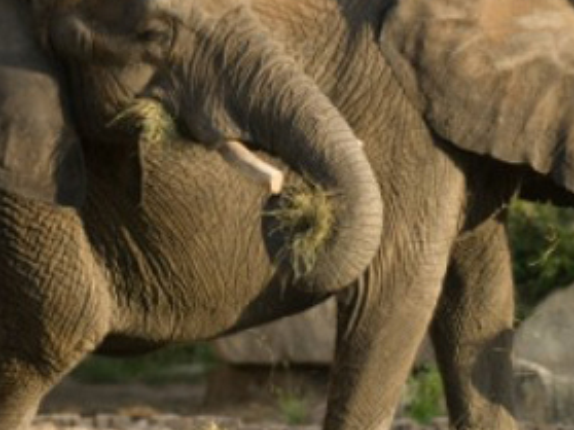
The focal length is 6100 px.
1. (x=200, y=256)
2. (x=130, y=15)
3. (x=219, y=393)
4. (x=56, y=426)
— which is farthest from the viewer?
(x=219, y=393)

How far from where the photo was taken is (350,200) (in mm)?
18312

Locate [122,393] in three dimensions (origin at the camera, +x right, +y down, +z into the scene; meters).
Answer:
(-1.21, 1.31, 44.67)

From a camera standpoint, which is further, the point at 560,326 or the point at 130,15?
the point at 560,326

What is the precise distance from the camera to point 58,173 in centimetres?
1916

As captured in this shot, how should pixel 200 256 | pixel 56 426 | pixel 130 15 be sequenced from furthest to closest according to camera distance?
1. pixel 56 426
2. pixel 200 256
3. pixel 130 15

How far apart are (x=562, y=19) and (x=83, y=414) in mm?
16180

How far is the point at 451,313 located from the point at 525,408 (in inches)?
410

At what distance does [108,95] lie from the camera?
753 inches

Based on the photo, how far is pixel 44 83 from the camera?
19.2 metres

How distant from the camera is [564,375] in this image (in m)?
35.5

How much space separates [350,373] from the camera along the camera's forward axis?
875 inches

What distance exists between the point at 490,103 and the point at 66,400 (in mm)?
20831

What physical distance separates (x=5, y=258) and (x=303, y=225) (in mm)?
2831

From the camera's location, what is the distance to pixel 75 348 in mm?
21991

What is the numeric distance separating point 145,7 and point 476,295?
16.9 feet

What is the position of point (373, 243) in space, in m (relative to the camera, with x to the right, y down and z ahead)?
(0.26, 0.09, 18.48)

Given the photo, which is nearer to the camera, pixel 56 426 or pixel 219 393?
pixel 56 426

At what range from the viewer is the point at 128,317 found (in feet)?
73.4

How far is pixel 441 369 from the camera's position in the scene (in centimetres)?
2416

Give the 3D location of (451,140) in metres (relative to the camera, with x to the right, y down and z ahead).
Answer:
(0.61, -0.27, 22.42)

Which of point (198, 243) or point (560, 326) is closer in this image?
point (198, 243)

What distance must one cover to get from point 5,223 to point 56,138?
2191 mm
